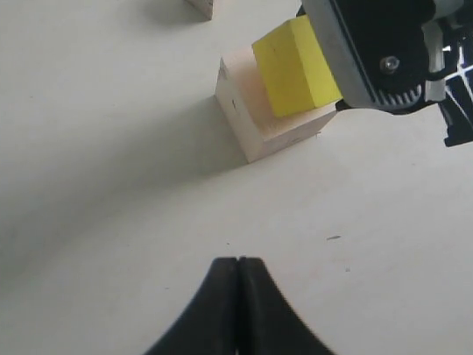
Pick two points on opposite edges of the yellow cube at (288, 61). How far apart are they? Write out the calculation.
Actual span ≈ 5.7 cm
Edges: (275, 29), (309, 109)
Span in pixels = √((309 - 275)² + (109 - 29)²) = 87 px
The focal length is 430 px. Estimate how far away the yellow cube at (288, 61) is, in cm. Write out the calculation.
Distance = focal length · actual span / span in pixels = 430 · 5.7 / 87 = 28.2 cm
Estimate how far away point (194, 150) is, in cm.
41.9
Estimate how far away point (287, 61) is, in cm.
28.1
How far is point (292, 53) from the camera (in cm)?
27.4
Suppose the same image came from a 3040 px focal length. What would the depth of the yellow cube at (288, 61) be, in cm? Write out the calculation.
Distance = focal length · actual span / span in pixels = 3040 · 5.7 / 87 = 199.2 cm
